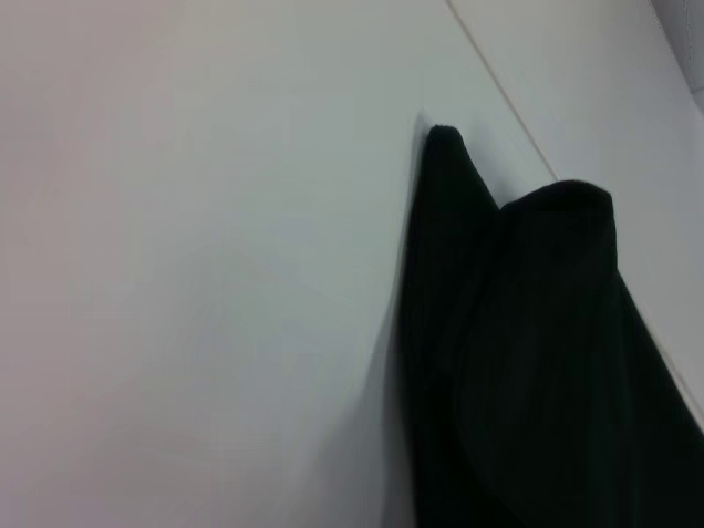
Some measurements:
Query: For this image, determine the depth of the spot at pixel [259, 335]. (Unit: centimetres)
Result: About 16.8 cm.
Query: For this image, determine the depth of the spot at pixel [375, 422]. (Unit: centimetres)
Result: About 19.6 cm.
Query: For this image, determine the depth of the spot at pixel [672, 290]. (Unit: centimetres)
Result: About 52.1 cm.
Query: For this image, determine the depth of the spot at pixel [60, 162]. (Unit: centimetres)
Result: About 13.7 cm.
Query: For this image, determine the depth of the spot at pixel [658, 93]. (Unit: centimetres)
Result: About 69.8 cm.
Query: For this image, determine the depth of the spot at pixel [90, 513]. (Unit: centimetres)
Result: About 12.3 cm.
